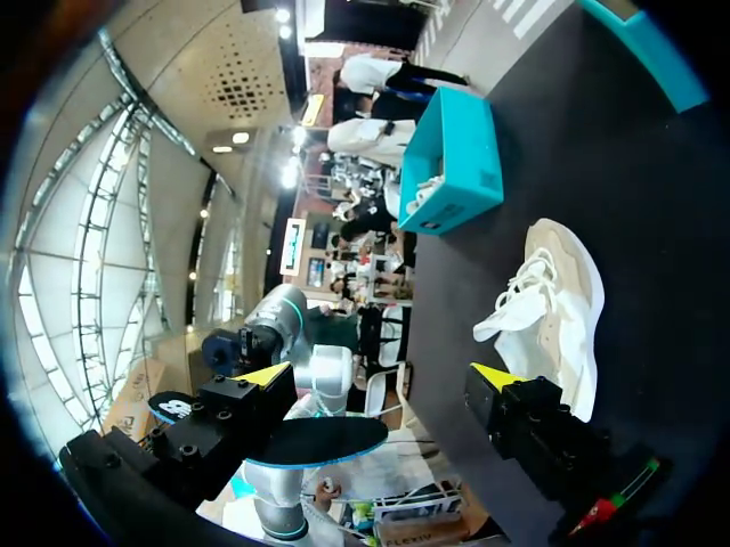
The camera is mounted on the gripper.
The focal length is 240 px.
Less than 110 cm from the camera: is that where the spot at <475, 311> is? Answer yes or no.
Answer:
Yes
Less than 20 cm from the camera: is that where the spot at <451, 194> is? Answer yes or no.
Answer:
No
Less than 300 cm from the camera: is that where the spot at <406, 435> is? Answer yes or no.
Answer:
Yes
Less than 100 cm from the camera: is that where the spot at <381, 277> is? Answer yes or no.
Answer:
No
